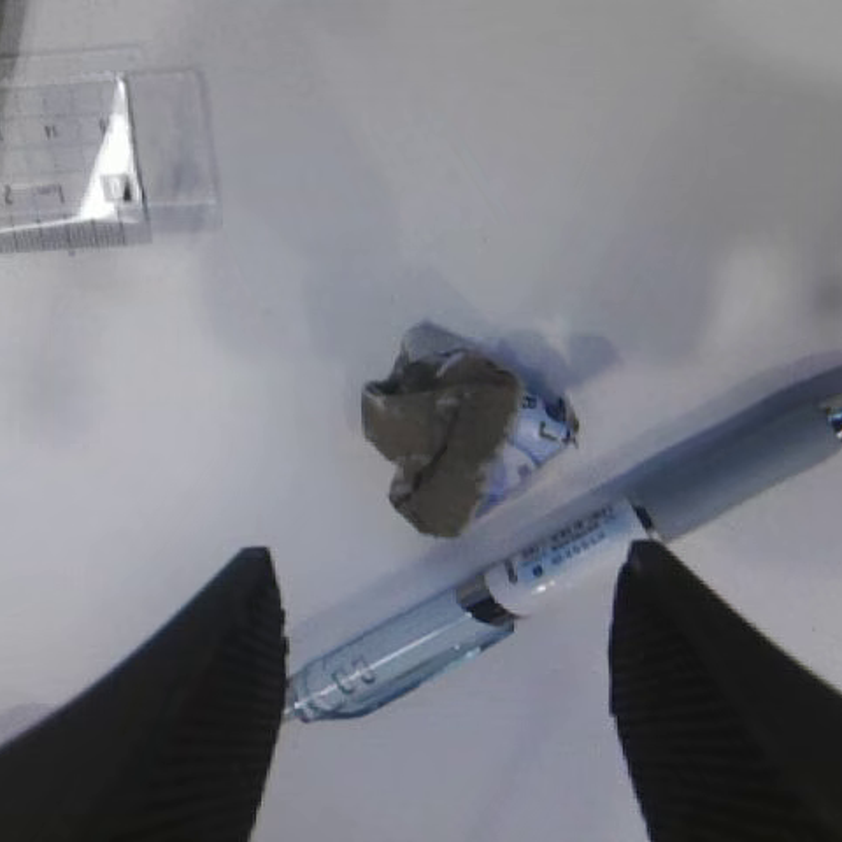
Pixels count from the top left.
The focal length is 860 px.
Q1. Check: the blue-grey pen located at (590,539) lies to the left of the end effector?
A1. no

Q2. How far is it from the fingertips to the crumpled paper located at (451,437) (cm)? A rough figure will do.
A2. 4 centimeters

Q3. Distance from the jaw tips to the blue-grey pen located at (590,539) along the approach axis (cm)? A rough figure will do.
A3. 4 centimeters

